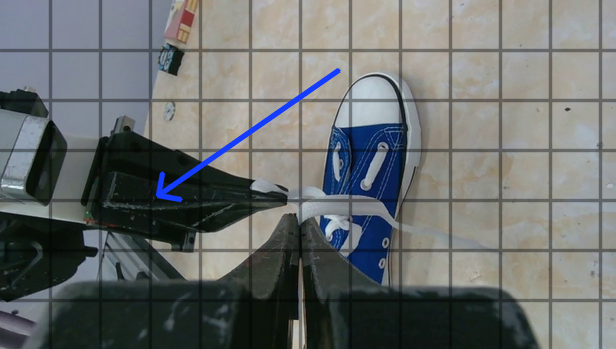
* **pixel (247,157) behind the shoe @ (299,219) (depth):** 30.7cm
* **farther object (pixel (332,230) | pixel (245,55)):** pixel (245,55)
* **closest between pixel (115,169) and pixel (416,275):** pixel (115,169)
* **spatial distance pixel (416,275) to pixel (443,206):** 6.5cm
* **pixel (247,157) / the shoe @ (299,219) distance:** 32.1cm
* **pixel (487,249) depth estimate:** 24.0cm
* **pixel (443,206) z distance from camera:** 26.5cm
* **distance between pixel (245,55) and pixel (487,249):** 40.6cm
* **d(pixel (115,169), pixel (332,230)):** 16.2cm
